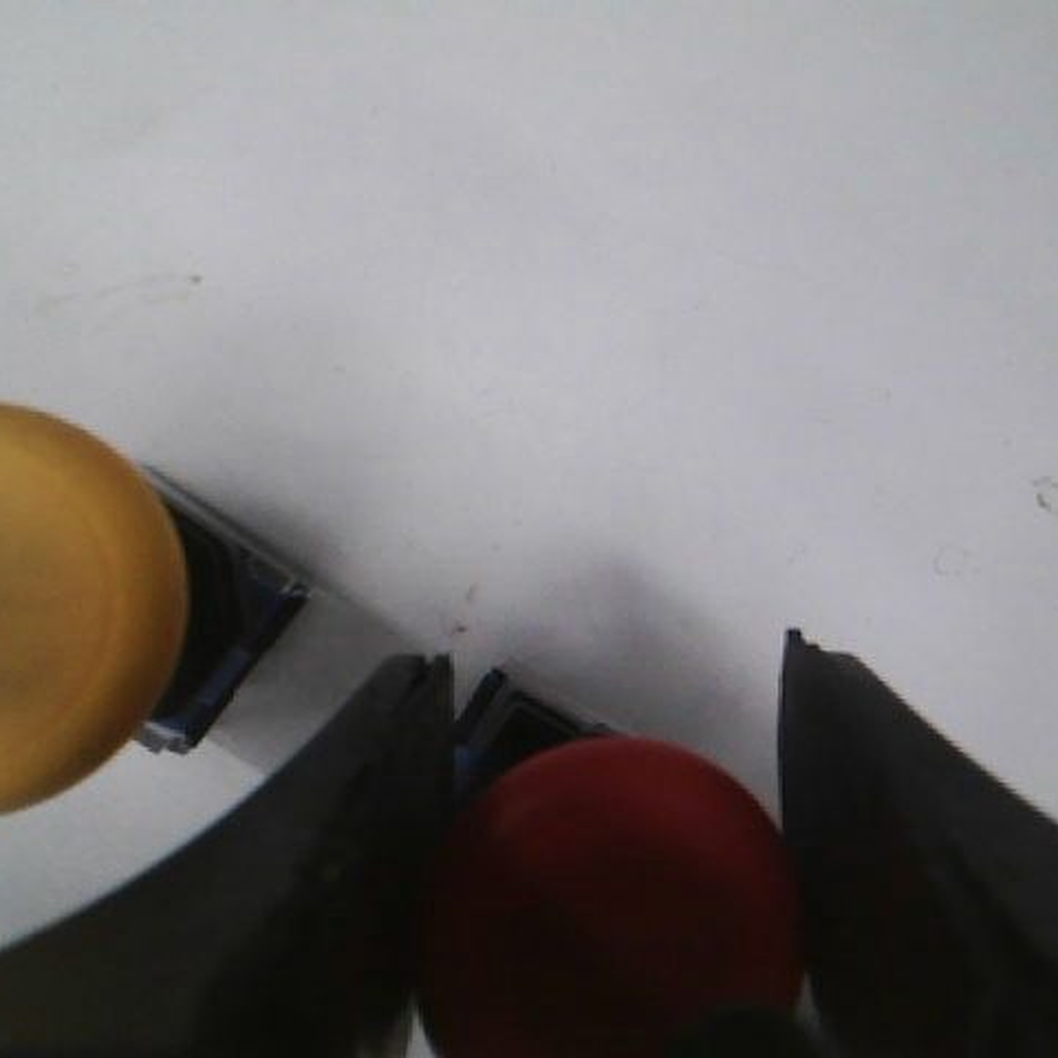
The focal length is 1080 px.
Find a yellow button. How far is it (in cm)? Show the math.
Pixel: (45, 560)
Edges: (46, 415), (46, 796)
Size in pixels = 796 - 415 = 381 px
Actual size ≈ 3.5 cm
Depth = focal length × actual size / size in pixels = 1080 × 3.5 / 381 = 9.9 cm
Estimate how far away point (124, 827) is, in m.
0.167
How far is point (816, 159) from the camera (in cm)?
19.6
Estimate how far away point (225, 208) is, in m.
0.179
